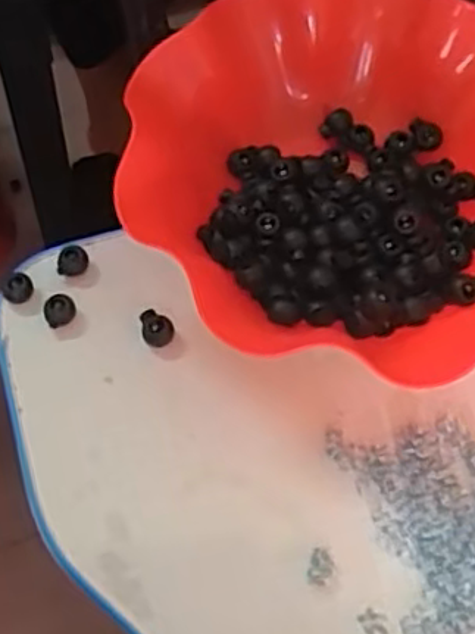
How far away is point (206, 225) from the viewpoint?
431 mm

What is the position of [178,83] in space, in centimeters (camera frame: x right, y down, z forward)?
(-3.1, -12.4, 44.4)

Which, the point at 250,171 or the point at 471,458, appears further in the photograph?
the point at 250,171

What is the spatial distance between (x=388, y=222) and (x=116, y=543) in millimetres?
199

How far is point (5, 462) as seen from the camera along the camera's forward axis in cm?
104.9

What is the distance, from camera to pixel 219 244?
1.404 ft

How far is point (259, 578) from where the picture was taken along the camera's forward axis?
38.3cm

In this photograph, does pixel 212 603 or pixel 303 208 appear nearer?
pixel 212 603

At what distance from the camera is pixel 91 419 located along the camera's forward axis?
0.414 meters

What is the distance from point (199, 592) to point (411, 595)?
8.9 centimetres

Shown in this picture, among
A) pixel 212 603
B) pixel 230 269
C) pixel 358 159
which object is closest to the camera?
pixel 212 603

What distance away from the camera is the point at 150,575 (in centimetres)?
38.3

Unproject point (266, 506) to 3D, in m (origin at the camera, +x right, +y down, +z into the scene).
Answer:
(0.013, 0.083, 0.396)

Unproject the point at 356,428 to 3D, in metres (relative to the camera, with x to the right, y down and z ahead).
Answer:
(0.055, 0.051, 0.410)

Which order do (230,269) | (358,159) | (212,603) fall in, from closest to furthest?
(212,603)
(230,269)
(358,159)

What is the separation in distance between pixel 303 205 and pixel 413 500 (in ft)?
0.487

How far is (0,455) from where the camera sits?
105.3 centimetres

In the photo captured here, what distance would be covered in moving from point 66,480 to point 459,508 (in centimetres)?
17.6

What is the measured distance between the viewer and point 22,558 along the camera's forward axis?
1.027 metres

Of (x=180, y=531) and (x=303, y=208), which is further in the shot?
(x=303, y=208)

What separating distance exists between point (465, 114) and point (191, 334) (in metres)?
0.190

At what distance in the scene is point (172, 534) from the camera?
39.0 centimetres

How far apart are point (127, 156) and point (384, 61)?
0.560ft
